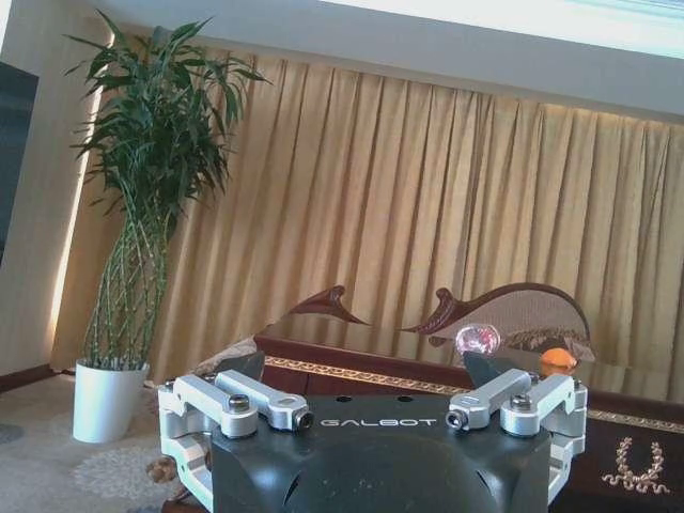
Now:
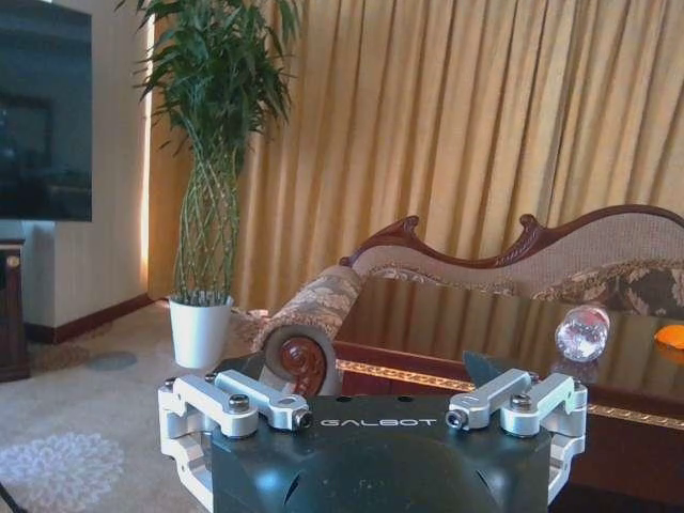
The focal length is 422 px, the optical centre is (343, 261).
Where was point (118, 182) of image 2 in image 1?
[36, 240]
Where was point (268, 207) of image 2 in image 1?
[197, 276]
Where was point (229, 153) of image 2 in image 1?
[162, 216]
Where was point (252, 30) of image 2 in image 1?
[198, 109]
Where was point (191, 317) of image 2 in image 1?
[100, 383]
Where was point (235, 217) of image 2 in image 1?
[162, 279]
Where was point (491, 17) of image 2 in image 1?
[409, 124]
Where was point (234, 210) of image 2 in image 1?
[161, 272]
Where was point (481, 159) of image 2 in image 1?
[402, 241]
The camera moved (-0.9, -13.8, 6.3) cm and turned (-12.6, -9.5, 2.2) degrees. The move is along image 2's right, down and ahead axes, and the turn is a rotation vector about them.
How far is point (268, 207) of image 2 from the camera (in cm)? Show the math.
In image 1: (197, 276)
Lens distortion: small
With the camera's turn undone = (197, 276) rotated by (12.6, 9.5, -2.2) degrees = (269, 188)
Disparity in y = 188 - 207 = -19 px
Pixels from centre = 188 - 261 = -73 px
Depth = (focal length · move down - pixels from centre · move ahead) / disparity = (422 · (-13.8) - (-73) · 6.3) / (-19) = (-5823.6 - (-459.9)) / (-19) = -5363.7 / (-19) = 282.3 cm
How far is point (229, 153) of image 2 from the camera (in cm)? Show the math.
In image 1: (162, 216)
Lens distortion: small
With the camera's turn undone = (162, 216) rotated by (12.6, 9.5, -2.2) degrees = (231, 129)
Disparity in y = 129 - 153 = -24 px
Pixels from centre = 129 - 261 = -132 px
Depth = (focal length · move down - pixels from centre · move ahead) / disparity = (422 · (-13.8) - (-132) · 6.3) / (-24) = (-5823.6 - (-831.6)) / (-24) = -4992 / (-24) = 208.0 cm
